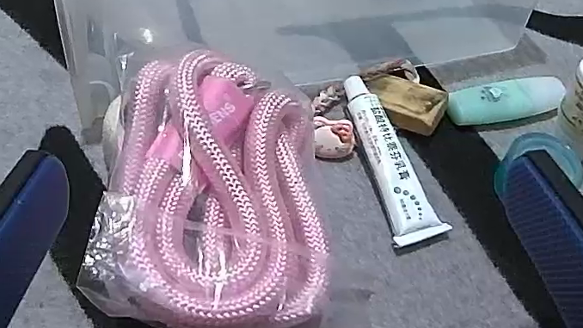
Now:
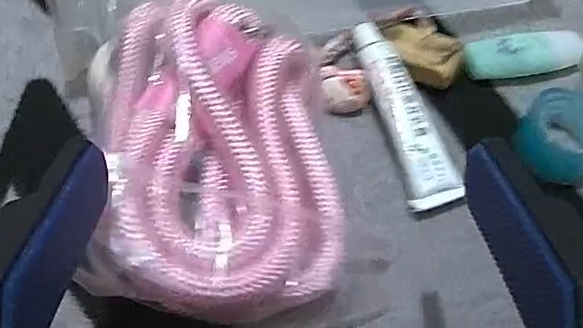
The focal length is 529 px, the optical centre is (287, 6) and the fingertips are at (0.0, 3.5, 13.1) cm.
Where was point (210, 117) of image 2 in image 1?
[212, 164]
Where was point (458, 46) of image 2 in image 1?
[442, 95]
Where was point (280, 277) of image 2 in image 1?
[271, 303]
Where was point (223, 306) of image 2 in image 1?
[220, 327]
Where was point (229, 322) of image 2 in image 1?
out of view
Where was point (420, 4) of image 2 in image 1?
[408, 55]
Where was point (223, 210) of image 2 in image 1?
[221, 245]
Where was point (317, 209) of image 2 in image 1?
[307, 244]
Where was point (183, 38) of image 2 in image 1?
[188, 94]
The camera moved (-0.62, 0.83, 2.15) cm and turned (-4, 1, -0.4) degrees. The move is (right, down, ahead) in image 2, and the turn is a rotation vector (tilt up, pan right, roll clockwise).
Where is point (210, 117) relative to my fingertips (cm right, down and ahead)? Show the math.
In image 1: (212, 164)
Lens distortion: small
With the camera's turn undone = (212, 164) rotated by (4, -1, 0.4) degrees = (203, 124)
Disparity in x = 203 - 210 = -7 px, too small to triangulate
Depth by eye ~ 15.5 cm
Right of the camera = (x - centre x) * depth / focal length = (210 - 287) * 15.5 / 529 = -2.3 cm
Down from the camera = (y - centre y) * depth / focal length = (117 - 6) * 15.5 / 529 = 3.3 cm
Offset = (right, down, depth) - fingertips = (-2.3, 3.3, 15.5) - (0.0, 3.5, 13.1) = (-2.3, -0.2, 2.4) cm
Would the fingertips close on that exact spot? no
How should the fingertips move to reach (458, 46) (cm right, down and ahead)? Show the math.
In image 1: (442, 95)
Lens distortion: small
With the camera's turn undone = (442, 95) rotated by (4, -1, 0.4) degrees = (430, 58)
Disparity in x = 430 - 458 = -28 px
Pixels from centre = 430 - 287 = 143 px
Depth = (focal length * move right - pixels from centre * move ahead) / disparity = (529 * (-0.62) - 143 * 2.15) / (-28) = (-327.98 - 307.45) / (-28) = -635.43 / (-28) = 22.7 cm
Right of the camera ~ 7.6 cm
Down from the camera ~ 1.8 cm
Offset = (right, down, depth) - fingertips = (7.6, 1.8, 22.7) - (0.0, 3.5, 13.1) = (7.6, -1.7, 9.6) cm
Would the fingertips close on that exact spot? no
